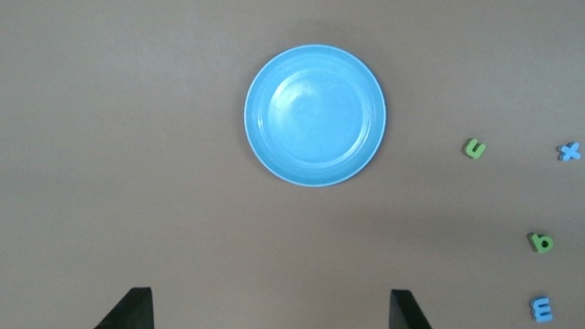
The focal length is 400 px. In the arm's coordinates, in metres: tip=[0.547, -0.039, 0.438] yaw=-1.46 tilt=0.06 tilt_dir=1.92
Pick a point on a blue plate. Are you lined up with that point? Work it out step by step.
Blue plate: at (315, 106)
Going straight down, the gripper lands at: (305, 173)
Error right in the picture ≈ 0.017 m
Error up in the picture ≈ 0.097 m
Picture right, in the arm's axes = (cos(yaw), sin(yaw)) = (cos(-1.46), sin(-1.46)) = (0.111, -0.994)
Picture up, in the arm's axes = (-sin(yaw), cos(yaw)) = (0.994, 0.111)
Move = error right · picture right + error up · picture up = 0.017 · (0.111, -0.994) + 0.097 · (0.994, 0.111) = (0.098, -0.006) m
New position = tip + move = (0.547, -0.039) + (0.098, -0.006) = (0.645, -0.045) m
Distance to move = √(0.098² + (-0.006)²) = 0.098 m
Lined up (within 0.02 m)? 0.098 ≥ 0.02, so no
